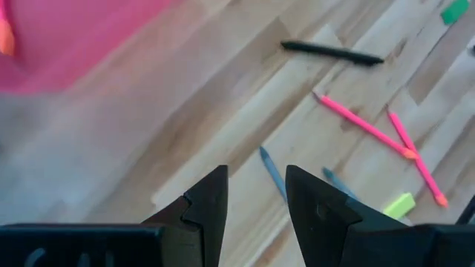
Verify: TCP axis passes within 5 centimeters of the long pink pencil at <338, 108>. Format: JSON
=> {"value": false}
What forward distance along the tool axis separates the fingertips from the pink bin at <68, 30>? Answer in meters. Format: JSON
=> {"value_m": 0.127}
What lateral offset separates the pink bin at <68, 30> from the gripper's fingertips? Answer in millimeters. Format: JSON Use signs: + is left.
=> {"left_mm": 158}
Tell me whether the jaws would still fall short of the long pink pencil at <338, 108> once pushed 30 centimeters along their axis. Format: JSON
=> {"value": false}
